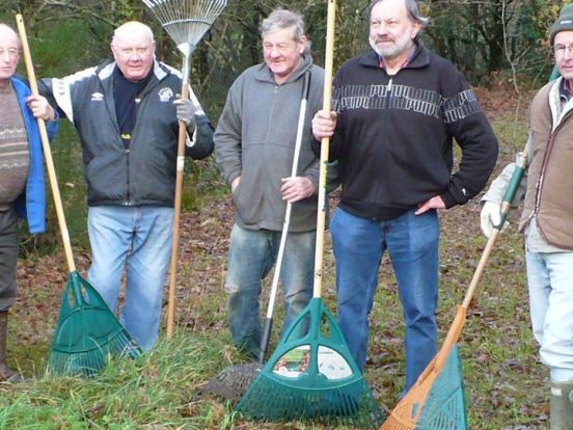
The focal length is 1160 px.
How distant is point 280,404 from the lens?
5531 millimetres

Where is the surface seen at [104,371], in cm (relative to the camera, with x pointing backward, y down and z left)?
(-581, 79, 92)

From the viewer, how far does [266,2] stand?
16.2 m

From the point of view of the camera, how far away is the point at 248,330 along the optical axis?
20.7ft

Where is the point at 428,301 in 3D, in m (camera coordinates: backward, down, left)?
(-5.67, 0.42, -0.68)

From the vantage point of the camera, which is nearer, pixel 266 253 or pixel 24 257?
pixel 266 253

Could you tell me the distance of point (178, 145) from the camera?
6.15 m

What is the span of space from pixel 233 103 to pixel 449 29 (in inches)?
868

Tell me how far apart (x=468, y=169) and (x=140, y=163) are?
170cm

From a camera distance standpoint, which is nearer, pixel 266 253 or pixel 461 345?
pixel 266 253

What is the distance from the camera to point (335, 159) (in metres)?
5.86

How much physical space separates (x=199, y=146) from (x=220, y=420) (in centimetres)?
148

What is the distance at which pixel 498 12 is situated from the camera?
24.8 metres

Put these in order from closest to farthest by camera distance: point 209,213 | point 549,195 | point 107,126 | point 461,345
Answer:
point 549,195, point 107,126, point 461,345, point 209,213

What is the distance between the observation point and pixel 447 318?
845cm

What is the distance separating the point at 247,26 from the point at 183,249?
29.6 ft

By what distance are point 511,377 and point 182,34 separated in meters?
2.76

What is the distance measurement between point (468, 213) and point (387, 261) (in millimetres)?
4032

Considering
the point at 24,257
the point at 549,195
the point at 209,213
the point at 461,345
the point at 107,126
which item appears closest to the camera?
the point at 549,195

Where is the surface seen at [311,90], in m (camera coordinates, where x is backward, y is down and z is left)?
(-5.93, -0.63, -0.13)

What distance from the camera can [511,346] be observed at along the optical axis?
25.4ft

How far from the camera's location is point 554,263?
507 centimetres

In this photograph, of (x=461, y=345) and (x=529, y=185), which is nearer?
(x=529, y=185)
